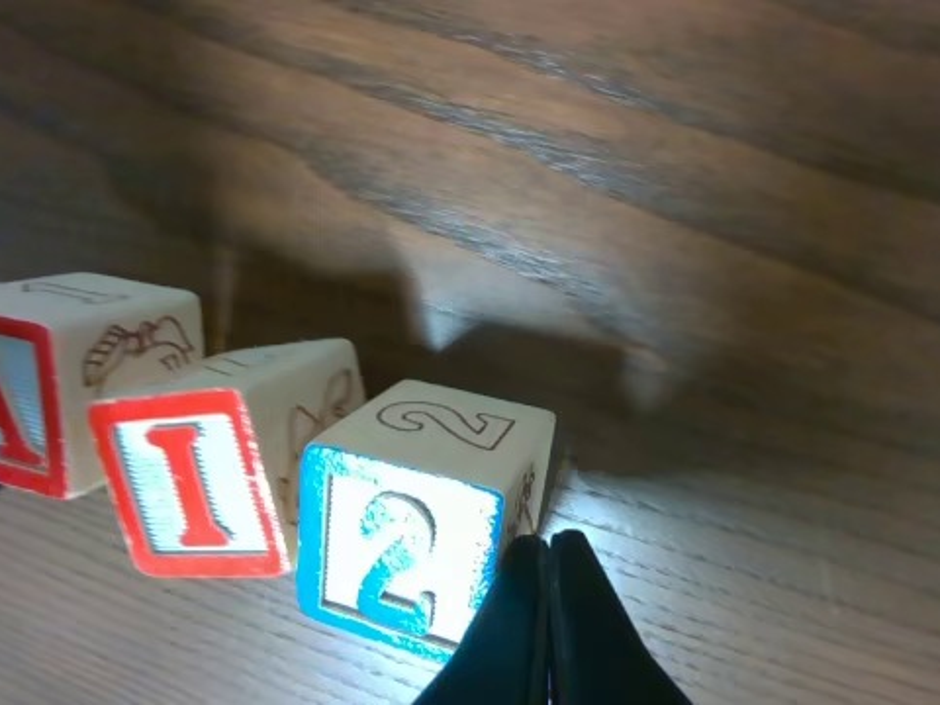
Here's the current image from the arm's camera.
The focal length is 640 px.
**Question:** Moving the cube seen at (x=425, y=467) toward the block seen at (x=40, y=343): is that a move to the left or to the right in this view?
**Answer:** Left.

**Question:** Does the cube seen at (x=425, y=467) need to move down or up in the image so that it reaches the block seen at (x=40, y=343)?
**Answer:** Up.

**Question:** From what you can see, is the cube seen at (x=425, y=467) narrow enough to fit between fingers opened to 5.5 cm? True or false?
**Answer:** True.

